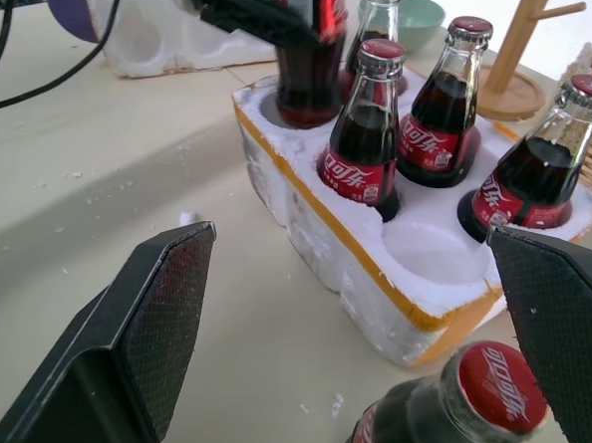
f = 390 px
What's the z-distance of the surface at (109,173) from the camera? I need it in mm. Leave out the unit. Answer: 411
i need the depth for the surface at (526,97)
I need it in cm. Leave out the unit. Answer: 53.5
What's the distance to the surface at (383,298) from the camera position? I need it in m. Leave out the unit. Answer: 0.238
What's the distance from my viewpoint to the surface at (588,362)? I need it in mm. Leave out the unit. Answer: 65
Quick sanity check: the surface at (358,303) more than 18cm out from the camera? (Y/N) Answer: Y
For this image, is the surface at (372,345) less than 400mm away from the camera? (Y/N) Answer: Y
